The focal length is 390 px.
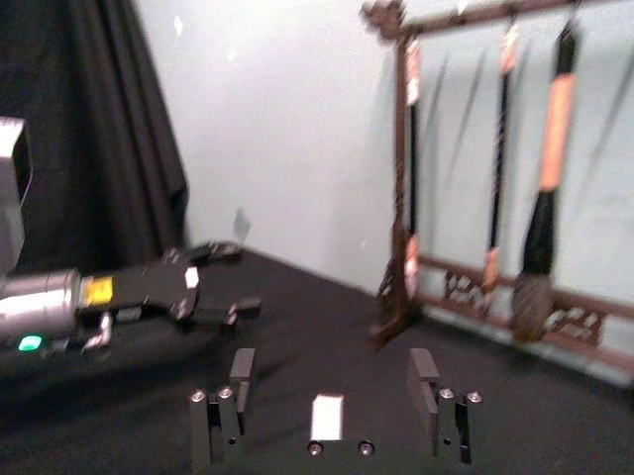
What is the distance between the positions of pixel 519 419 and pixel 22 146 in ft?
1.404

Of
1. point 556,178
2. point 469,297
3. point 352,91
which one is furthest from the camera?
point 352,91

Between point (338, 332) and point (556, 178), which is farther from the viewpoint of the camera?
point (338, 332)

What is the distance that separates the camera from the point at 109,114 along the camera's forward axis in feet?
2.759

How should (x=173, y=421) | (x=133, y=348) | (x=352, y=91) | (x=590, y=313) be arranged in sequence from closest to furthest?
1. (x=590, y=313)
2. (x=173, y=421)
3. (x=133, y=348)
4. (x=352, y=91)

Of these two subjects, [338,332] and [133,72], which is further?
[133,72]

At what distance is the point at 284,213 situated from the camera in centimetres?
68.8

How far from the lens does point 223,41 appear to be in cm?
68.1

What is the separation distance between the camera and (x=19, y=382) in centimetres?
43.0

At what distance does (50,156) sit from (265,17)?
1.851ft

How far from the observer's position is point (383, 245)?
1.777ft

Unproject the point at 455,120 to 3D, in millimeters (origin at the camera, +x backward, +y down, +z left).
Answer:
(-415, -126, -150)

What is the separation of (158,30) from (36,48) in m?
0.239

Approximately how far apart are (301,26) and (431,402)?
54.3 cm

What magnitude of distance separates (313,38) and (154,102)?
498 millimetres

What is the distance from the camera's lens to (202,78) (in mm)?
759

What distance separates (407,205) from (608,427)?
0.849 feet

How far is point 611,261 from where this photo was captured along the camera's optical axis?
0.344m

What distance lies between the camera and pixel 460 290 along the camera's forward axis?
0.403 meters

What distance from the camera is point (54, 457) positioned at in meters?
0.331

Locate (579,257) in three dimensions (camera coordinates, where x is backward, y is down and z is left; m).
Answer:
(-0.362, 0.019, -0.247)

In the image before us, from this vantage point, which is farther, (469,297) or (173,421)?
(469,297)

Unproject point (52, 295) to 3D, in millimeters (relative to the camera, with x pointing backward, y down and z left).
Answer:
(-300, 45, 204)
